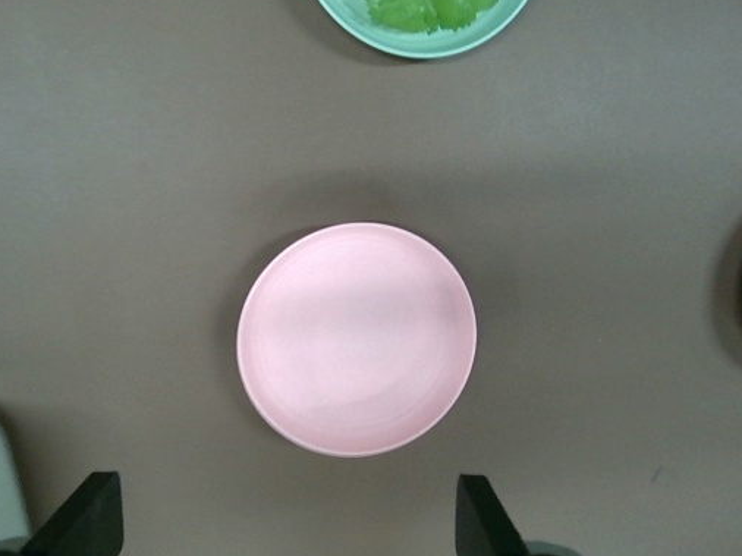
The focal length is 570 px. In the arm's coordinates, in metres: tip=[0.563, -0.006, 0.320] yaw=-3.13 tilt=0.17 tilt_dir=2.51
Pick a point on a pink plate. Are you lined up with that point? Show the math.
Pink plate: pixel (357, 327)
Spot straight below the gripper: (259, 300)
Gap right in the picture ≈ 0.083 m
Gap up in the picture ≈ -0.030 m
Picture right, in the arm's axes = (cos(yaw), sin(yaw)) = (cos(-3.13), sin(-3.13)) = (-1.000, -0.012)
Picture up, in the arm's axes = (-sin(yaw), cos(yaw)) = (0.012, -1.000)
Move = gap right * picture right + gap up * picture up = 0.083 * (-1.000, -0.012) + (-0.030) * (0.012, -1.000) = (-0.083, 0.029) m
Goal = tip + move = (0.563, -0.006) + (-0.083, 0.029) = (0.480, 0.023) m
Distance to move = sqrt((-0.083)^2 + 0.029^2) = 0.088 m
Lined up (within 0.02 m)? 0.088 >= 0.02, so no
